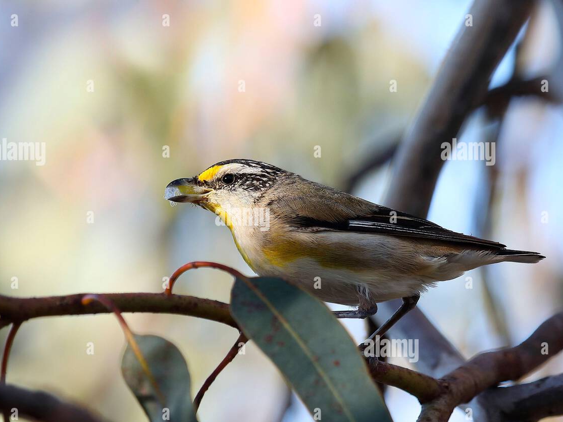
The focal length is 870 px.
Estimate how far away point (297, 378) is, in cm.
17.2
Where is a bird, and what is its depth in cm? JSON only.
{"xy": [333, 238], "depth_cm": 24.4}
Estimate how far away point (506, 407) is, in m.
0.245
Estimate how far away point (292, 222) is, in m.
0.249
